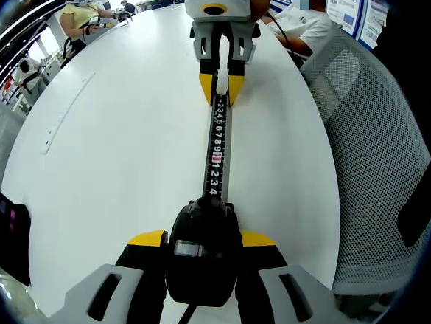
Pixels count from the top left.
Operator: Please report the distance between the lens and the tape measure at <204, 264>. Use cm.
Robot: 7.1 cm.
Operator: how far away is pixel <268, 150> from the camera in this shot
Use cm.
Robot: 20.0 cm.
Operator: Are the camera and pixel <86, 180> less than 30 cm apart? Return a boolean.
Robot: True
Operator: Is the gap between the camera and pixel <315, 198> smaller than 11 cm? Return a boolean.
Robot: False
Operator: Not the pixel distance, the real one: how far is the tape measure at <204, 264> from pixel <86, 180>? Use cm.
Robot: 23.1 cm.
